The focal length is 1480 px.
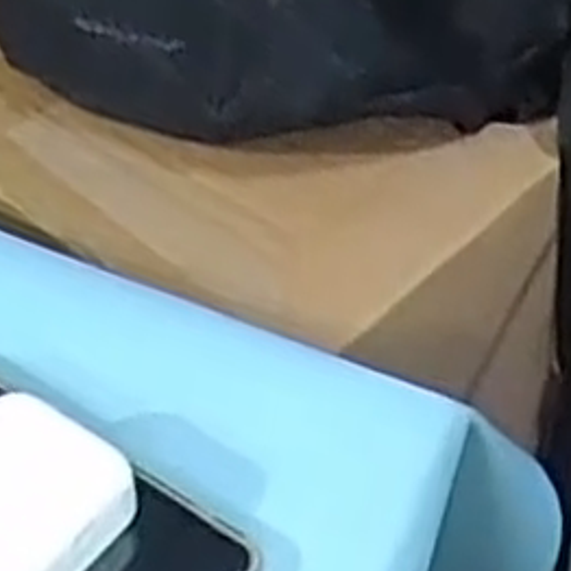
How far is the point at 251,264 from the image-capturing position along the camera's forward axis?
58.3cm

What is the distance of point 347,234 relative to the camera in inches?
23.60

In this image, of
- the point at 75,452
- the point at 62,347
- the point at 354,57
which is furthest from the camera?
the point at 354,57

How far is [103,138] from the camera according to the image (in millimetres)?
634

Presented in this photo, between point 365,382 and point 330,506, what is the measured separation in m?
0.050

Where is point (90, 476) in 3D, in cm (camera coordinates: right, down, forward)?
(-5.7, 5.6, 44.3)

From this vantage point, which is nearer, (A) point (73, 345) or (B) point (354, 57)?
(A) point (73, 345)

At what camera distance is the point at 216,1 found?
1.990 feet

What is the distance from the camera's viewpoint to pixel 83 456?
0.446m

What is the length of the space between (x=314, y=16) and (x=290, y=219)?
0.082 metres

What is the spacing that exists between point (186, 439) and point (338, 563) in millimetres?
66

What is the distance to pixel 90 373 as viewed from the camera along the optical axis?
0.502 metres

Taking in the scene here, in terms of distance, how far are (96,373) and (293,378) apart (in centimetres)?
6.6

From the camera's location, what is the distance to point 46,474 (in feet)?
1.454

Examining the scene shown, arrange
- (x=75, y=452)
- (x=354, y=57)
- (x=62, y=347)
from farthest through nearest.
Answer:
1. (x=354, y=57)
2. (x=62, y=347)
3. (x=75, y=452)

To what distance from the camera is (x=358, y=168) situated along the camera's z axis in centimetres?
61.2

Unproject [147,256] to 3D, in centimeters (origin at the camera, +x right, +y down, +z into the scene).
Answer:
(-5.4, -1.2, 58.0)

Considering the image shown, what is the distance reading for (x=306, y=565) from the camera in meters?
0.449

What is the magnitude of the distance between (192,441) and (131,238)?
0.428ft

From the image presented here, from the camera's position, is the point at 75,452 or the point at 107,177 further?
the point at 107,177

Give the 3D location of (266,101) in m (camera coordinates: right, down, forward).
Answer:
(-0.007, -0.074, 0.592)

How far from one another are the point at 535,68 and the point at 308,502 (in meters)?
0.247
